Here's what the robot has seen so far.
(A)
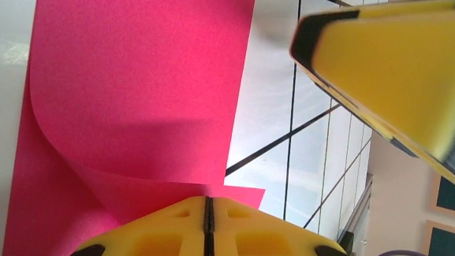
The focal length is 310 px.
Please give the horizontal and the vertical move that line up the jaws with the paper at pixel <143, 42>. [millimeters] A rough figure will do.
left 22 and up 43
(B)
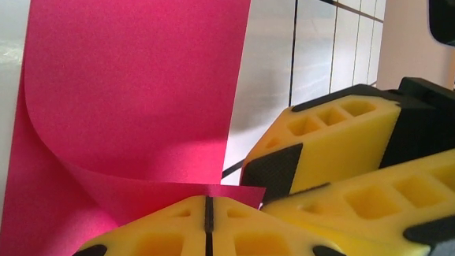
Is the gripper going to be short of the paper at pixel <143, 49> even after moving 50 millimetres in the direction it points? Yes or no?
no
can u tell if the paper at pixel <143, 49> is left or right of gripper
left
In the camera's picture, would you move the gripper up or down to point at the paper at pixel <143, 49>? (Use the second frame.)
up
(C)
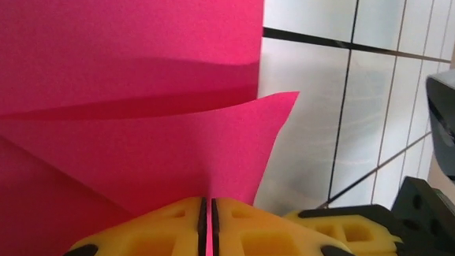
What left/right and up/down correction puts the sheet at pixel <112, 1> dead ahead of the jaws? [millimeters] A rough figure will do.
left 24 and up 60
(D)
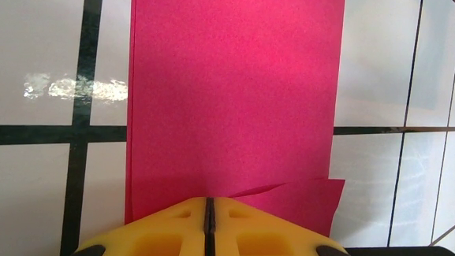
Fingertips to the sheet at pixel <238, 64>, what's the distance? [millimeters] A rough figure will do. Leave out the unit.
46
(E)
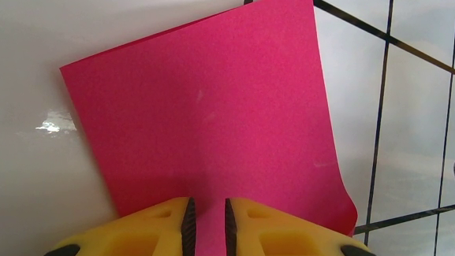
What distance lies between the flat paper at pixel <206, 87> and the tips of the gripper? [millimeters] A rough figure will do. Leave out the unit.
37
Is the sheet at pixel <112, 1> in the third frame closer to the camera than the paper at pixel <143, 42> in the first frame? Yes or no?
yes
